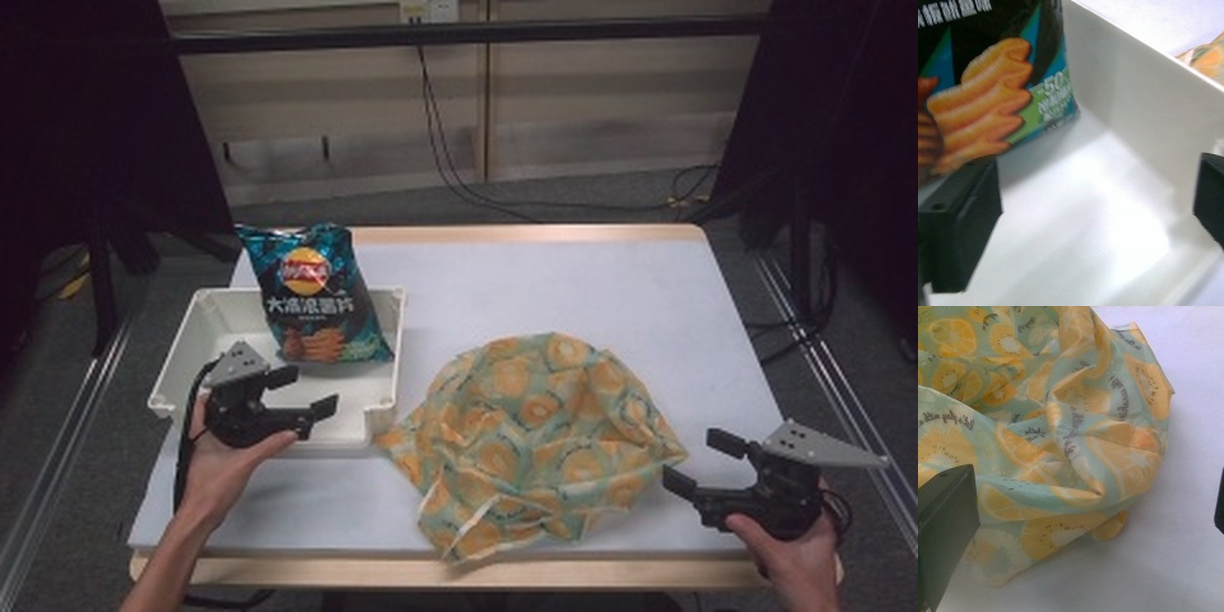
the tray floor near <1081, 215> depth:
183 mm
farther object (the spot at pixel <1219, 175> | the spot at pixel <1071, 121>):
the spot at pixel <1071, 121>
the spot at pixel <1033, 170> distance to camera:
203 mm
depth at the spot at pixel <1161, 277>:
161 mm
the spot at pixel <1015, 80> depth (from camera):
153 mm
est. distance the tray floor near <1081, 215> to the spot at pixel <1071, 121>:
88 mm
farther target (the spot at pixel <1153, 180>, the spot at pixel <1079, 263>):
the spot at pixel <1153, 180>
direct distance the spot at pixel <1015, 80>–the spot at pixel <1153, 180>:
121 mm
